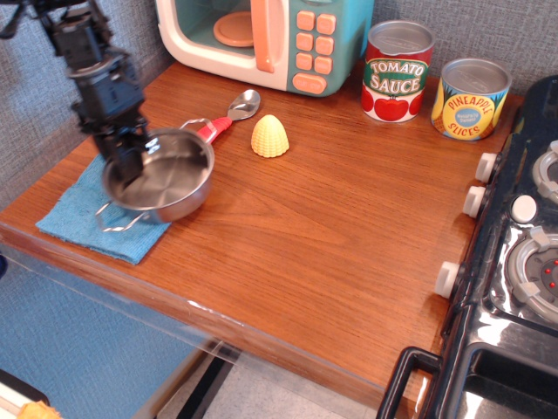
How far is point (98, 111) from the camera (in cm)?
45.4
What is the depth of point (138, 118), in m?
0.450
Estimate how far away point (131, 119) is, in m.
0.451
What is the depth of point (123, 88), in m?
0.462
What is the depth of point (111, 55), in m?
0.460
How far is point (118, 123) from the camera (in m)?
0.451
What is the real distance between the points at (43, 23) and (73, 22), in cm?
2.4
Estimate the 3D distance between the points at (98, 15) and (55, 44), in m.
0.044
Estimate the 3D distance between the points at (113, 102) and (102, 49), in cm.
4.4
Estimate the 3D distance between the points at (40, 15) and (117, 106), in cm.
9.1
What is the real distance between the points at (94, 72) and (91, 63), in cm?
0.9
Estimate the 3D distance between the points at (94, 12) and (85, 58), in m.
0.037
